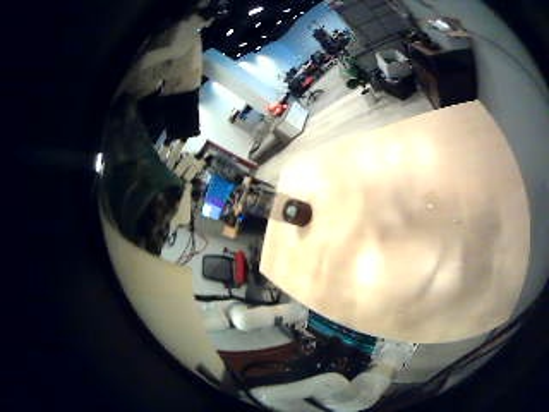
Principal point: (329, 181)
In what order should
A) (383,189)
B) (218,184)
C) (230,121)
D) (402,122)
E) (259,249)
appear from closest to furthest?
(383,189), (402,122), (218,184), (259,249), (230,121)

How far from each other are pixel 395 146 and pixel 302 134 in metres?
2.699

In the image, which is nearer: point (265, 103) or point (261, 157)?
point (265, 103)

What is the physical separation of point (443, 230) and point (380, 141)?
388 mm

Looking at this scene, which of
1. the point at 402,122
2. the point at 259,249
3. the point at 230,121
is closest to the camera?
the point at 402,122

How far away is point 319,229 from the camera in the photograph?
0.509 meters

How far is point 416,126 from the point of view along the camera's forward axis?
16.00 inches

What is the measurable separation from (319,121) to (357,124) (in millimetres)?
1111

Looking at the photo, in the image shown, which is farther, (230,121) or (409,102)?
(230,121)

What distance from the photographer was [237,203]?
4.224ft

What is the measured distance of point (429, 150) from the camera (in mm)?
346

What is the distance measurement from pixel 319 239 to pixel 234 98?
5.399m

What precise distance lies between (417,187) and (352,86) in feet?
5.594

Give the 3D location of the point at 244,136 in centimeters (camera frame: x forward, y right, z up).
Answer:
(379.8, -294.5, 155.7)

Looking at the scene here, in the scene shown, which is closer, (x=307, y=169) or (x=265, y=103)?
(x=307, y=169)

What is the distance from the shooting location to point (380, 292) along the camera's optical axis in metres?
0.274

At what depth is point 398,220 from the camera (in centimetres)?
33.6

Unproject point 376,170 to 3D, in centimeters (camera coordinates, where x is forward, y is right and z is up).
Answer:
(45.1, 17.1, 3.9)

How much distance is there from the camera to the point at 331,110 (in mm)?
2449

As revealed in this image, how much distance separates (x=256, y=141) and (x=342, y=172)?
14.520 ft

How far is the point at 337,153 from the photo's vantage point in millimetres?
632

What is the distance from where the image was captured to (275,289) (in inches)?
56.23

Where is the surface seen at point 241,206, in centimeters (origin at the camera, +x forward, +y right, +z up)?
(115.4, -91.7, -26.2)
